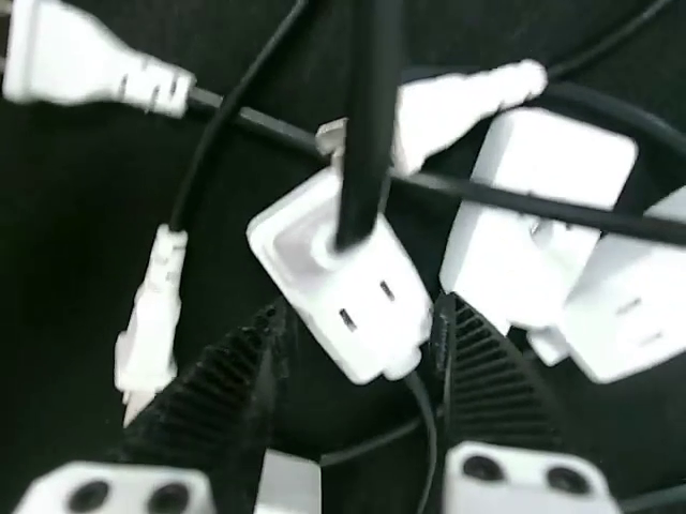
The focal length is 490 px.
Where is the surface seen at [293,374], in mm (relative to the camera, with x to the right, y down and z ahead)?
(-13, 38, 148)

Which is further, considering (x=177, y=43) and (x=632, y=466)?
(x=632, y=466)

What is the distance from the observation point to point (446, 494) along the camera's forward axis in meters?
0.072

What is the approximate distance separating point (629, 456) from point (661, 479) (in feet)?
0.056

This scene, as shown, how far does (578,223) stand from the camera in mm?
115

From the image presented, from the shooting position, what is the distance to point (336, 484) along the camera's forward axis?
0.526ft

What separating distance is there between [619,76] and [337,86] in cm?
7.2

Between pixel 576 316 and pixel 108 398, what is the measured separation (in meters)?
0.135

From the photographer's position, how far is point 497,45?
12.2cm

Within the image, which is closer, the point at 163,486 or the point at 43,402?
the point at 163,486

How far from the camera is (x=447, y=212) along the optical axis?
134mm

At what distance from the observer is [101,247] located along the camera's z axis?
0.440ft

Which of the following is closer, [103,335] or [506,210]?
[506,210]

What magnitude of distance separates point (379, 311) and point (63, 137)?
0.092 metres

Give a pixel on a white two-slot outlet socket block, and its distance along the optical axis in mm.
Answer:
(371, 334), 125 mm

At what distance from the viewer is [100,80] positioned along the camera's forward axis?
113mm

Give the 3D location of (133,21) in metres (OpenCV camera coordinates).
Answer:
(-0.049, -0.055, 0.118)

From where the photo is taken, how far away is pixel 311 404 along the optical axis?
0.151 m
